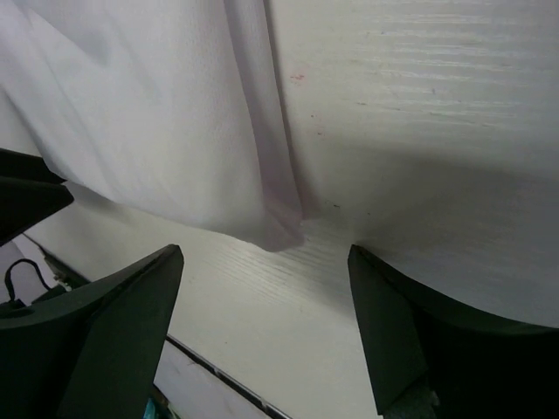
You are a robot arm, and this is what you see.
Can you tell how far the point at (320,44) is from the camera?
10.7 centimeters

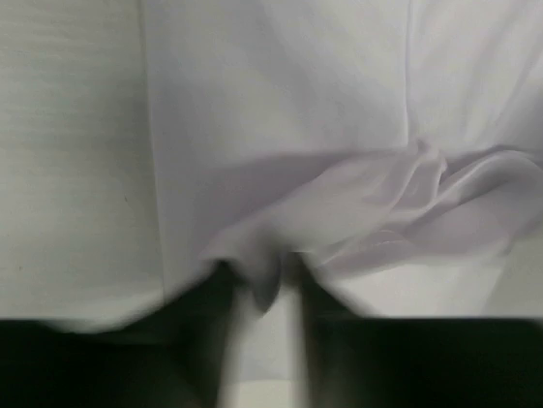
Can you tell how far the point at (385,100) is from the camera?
17.0 centimeters

